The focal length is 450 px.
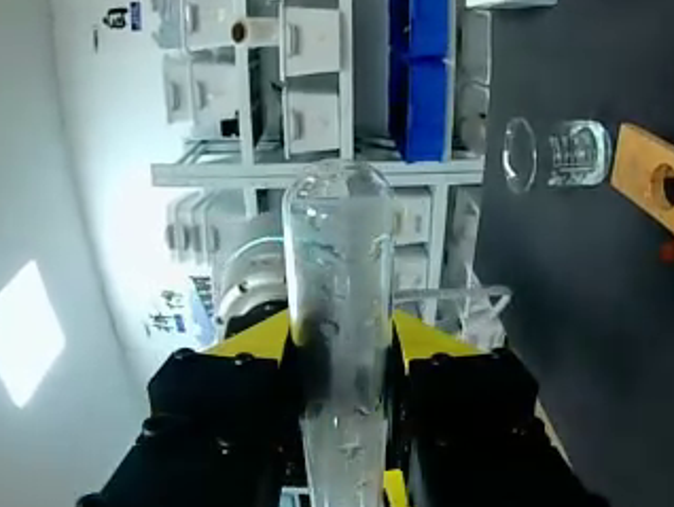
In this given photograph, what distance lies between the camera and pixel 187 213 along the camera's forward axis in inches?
80.85

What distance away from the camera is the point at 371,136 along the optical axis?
90.23 inches

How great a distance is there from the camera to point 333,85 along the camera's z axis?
1.774 meters

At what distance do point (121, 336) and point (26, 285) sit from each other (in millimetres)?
1162

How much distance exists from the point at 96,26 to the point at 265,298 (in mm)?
2443

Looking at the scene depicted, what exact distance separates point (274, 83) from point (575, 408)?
1.982m

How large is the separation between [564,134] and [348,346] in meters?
0.305

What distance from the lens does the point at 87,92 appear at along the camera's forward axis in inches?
84.80

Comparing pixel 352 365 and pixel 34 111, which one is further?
pixel 34 111

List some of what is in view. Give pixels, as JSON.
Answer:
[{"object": "beaker", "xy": [558, 155]}]

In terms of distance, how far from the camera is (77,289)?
2.521m

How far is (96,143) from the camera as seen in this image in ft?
7.572

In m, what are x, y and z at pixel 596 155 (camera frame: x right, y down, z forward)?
(0.218, -0.072, 0.323)

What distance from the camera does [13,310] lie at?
1.844m

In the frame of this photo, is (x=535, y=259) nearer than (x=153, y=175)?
Yes

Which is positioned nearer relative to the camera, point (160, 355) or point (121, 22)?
point (121, 22)

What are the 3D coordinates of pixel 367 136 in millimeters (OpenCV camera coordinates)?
(162, -611, 2291)

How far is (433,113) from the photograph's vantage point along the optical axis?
5.488ft
